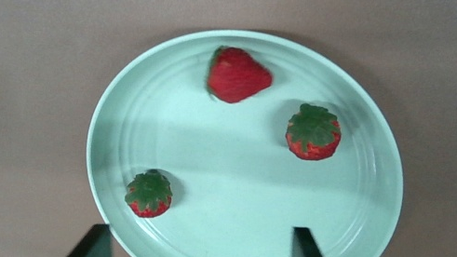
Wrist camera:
What's the bumpy red strawberry seen at x=148, y=197's width, in cm? Roughly is fine. Digits only.
3

If you stretched a string from the bumpy red strawberry seen at x=148, y=197 straight to the mint-green plate seen at x=243, y=190, how long would it be, in cm? Roughly is fine. Digits only.
7

From the camera, how far is the bumpy red strawberry seen at x=148, y=197, in cm? Roughly is fine. Digits only.
24

